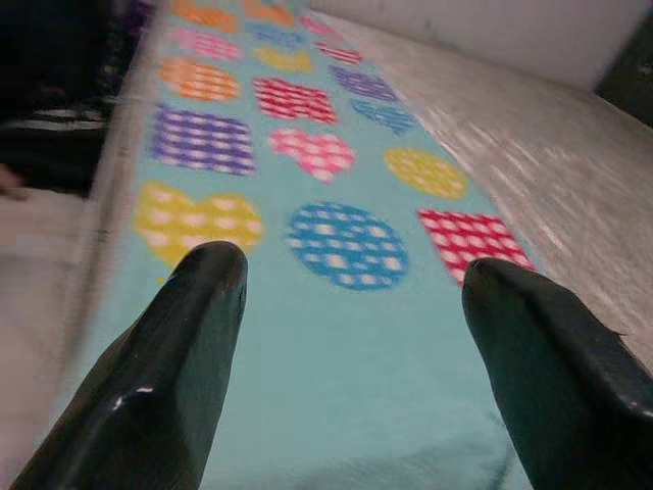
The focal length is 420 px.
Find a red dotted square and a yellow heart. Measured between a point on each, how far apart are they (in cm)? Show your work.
Red dotted square: pixel (463, 237), depth: about 52.1 cm
Yellow heart: pixel (173, 225), depth: about 37.4 cm
Gap in the image plane: about 30.9 cm
Depth gap = 52.1 - 37.4 = 14.7 cm
Distance = sqrt(gap in the image plane^2 + depth gap^2) = sqrt(30.9^2 + 14.7^2) = 34.2 cm
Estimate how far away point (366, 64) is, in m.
0.978
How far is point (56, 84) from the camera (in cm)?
91.4
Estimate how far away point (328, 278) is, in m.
0.387
